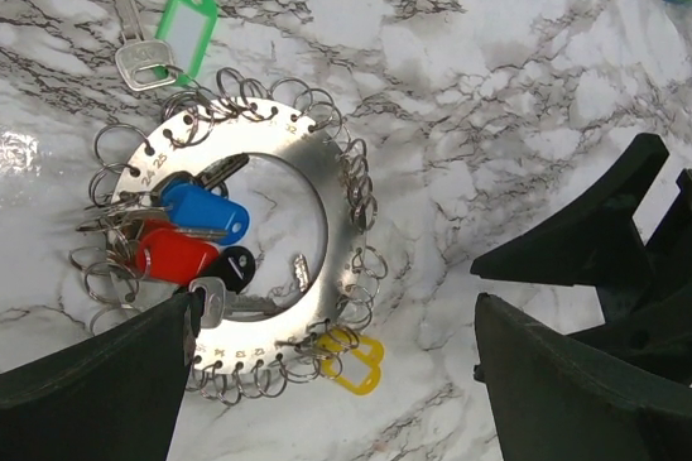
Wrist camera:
Which side of the yellow tag at x=368, y=353, right or left as the camera sees it, would you poke so that it slides closer to the green tag at x=191, y=11?
Answer: right
Suppose the frame were flipped horizontally; would the yellow tag at x=368, y=353 then be leftward of the green tag at x=191, y=11?
Answer: yes
In an image editor, if I drag the gripper horizontally until it overlaps the blue tag at x=193, y=207, which direction, right or left, do I drag?
Answer: left
To protect a centred gripper from the blue tag at x=193, y=207, on which side should a bumper pad go, left or right?
Answer: left
If objects were handed over in order from the top of the image to the bottom, which of the yellow tag at x=368, y=353 or the blue tag at x=193, y=207 would be handed over first?
Answer: the blue tag
Going from the bottom of the image toward the top, which do you get to later: the blue tag at x=193, y=207 or the yellow tag at x=368, y=353?
Answer: the blue tag
